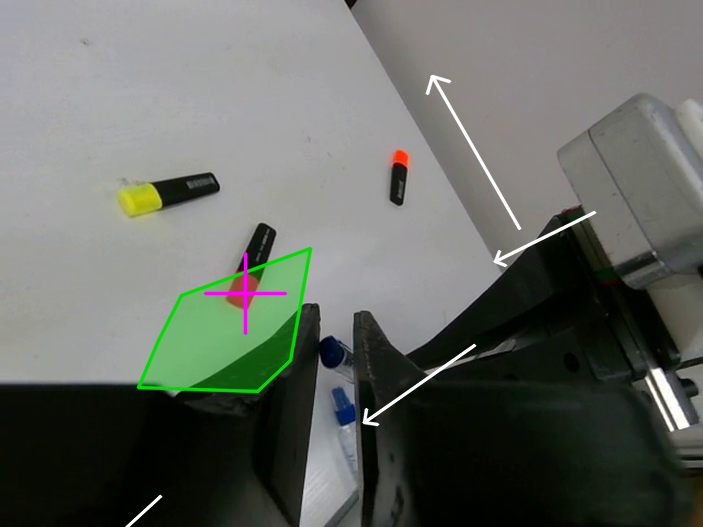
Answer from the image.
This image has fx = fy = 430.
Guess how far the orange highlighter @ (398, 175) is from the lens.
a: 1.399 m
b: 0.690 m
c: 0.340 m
b
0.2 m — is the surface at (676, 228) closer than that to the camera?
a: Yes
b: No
a
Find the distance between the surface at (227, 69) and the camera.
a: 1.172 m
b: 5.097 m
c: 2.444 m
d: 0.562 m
d
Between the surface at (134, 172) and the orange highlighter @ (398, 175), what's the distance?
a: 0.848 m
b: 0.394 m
b
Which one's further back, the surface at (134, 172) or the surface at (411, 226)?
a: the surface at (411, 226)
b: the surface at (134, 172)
a
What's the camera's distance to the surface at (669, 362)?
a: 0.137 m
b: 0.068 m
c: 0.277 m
a
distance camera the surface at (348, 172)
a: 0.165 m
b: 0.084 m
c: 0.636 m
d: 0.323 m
c
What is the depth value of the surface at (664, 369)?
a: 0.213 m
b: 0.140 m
b
